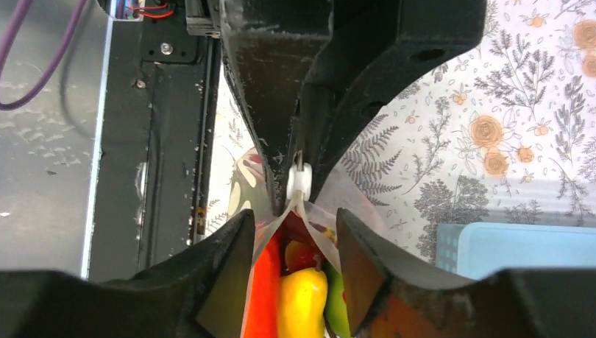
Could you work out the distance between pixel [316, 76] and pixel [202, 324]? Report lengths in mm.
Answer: approx. 79 mm
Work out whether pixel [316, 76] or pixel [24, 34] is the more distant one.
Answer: pixel [24, 34]
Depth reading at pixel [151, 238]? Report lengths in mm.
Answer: approx. 381 mm
